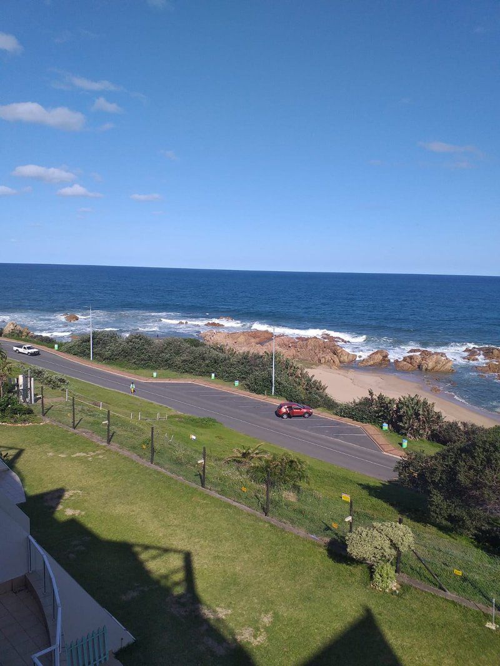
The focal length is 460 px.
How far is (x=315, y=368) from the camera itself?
59.9 m

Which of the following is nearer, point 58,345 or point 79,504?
point 79,504

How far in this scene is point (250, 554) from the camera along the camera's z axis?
45.6 ft

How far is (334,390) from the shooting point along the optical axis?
4919 centimetres

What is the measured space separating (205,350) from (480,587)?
39.9 m

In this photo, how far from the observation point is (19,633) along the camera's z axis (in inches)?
321

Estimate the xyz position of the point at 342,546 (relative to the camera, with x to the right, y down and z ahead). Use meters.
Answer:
(2.95, 6.78, 14.48)

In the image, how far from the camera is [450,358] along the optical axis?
69562mm

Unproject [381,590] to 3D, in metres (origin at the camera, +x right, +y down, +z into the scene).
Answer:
(3.59, 7.03, 12.43)

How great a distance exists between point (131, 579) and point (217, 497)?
215 inches

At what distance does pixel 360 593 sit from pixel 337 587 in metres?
0.64

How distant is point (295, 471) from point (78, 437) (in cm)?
1104

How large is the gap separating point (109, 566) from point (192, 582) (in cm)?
241

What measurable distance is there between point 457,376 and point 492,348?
18384 millimetres

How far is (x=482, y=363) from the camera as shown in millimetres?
67250

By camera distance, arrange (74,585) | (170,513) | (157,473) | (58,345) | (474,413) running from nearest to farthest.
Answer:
1. (74,585)
2. (170,513)
3. (157,473)
4. (474,413)
5. (58,345)

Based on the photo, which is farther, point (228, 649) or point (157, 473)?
point (157, 473)

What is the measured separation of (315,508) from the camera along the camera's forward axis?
17078mm

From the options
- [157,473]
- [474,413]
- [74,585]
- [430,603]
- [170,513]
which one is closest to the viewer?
[74,585]

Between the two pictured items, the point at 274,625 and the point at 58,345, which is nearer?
the point at 274,625

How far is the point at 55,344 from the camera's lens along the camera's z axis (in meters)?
56.6

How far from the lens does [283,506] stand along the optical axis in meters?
16.9

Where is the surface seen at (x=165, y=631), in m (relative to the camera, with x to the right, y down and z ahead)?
(-1.94, 6.88, 10.50)
